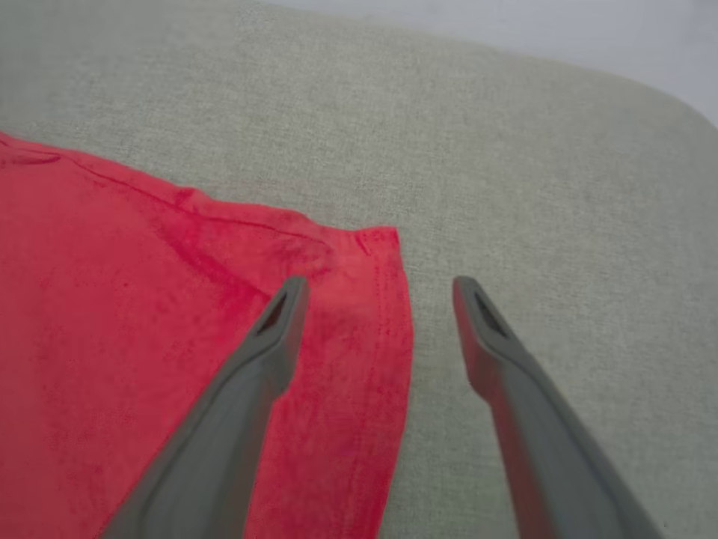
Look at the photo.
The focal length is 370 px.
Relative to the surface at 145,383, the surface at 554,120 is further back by 9.7 centimeters.
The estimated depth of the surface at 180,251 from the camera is 17.1 centimeters.
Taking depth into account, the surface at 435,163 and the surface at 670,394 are 17.5 centimeters apart.
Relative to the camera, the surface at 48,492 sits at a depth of 13.5 centimeters.
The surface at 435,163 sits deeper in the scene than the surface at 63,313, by 5.7 centimeters.
